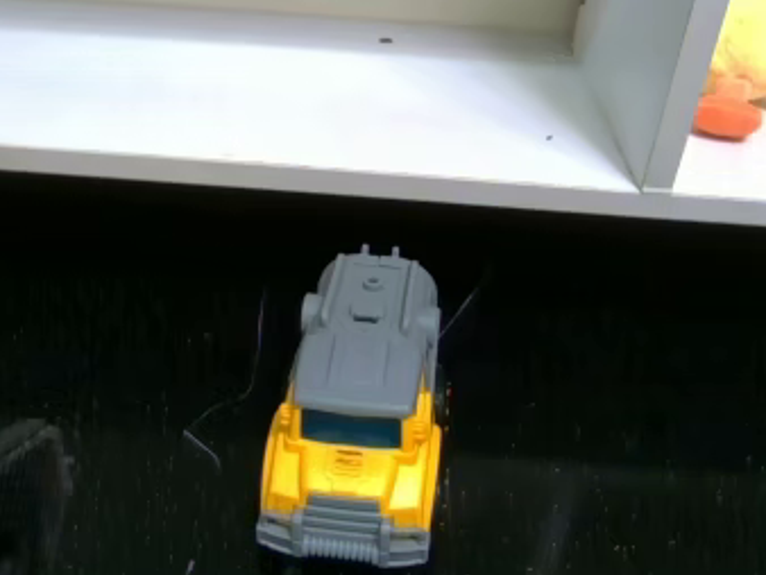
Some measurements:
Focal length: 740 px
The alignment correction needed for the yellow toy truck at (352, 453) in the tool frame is 0.6 in left and 3.5 in down.
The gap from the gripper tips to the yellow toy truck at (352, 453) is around 5.6 in.
